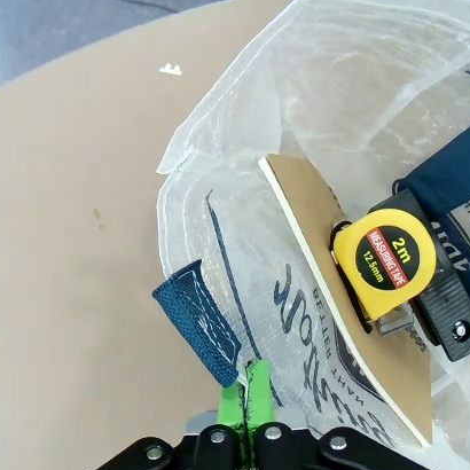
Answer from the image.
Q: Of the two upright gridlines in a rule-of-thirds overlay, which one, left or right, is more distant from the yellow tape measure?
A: left
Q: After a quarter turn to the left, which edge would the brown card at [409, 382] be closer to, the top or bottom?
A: top
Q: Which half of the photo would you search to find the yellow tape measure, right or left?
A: right
